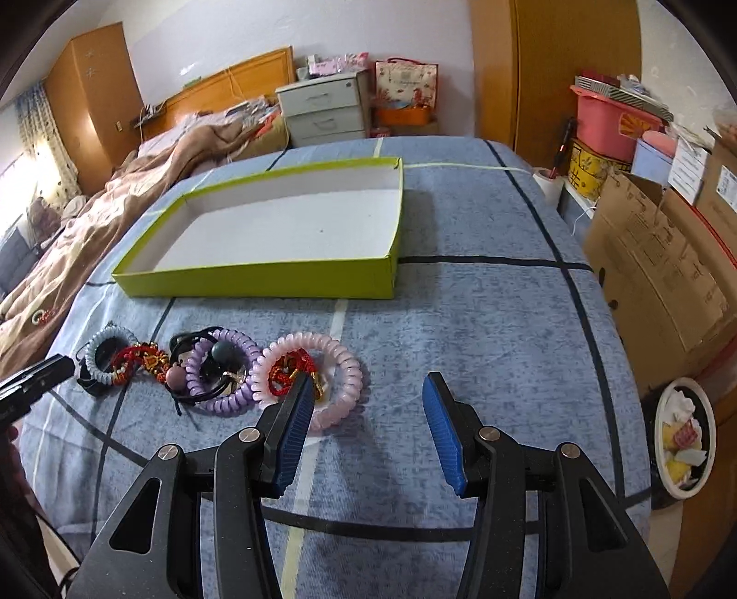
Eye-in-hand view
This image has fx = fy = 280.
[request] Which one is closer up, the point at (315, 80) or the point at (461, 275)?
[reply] the point at (461, 275)
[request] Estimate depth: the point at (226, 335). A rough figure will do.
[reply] ~153 millimeters
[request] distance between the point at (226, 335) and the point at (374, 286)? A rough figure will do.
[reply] ~92 millimeters
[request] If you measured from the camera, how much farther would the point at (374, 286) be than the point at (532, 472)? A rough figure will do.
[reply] ~101 millimeters
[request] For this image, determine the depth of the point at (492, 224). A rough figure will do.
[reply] ~205 millimeters
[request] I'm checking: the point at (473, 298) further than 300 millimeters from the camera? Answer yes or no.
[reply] no
